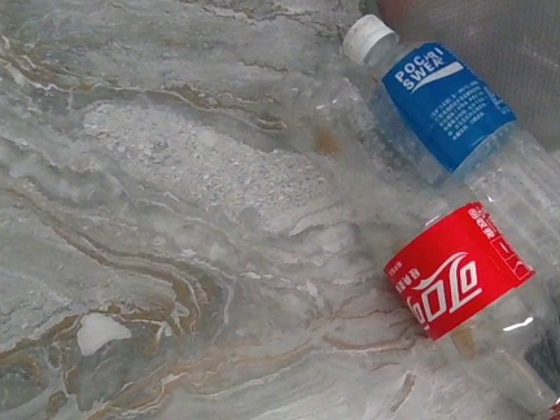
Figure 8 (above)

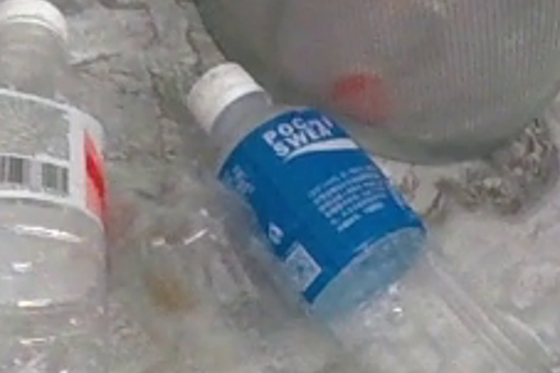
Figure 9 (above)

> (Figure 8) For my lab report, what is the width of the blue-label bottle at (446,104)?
4.8 cm
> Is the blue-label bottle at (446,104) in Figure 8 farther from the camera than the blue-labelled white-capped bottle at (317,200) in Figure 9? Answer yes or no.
No
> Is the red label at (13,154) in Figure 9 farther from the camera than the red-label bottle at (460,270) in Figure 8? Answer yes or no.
Yes
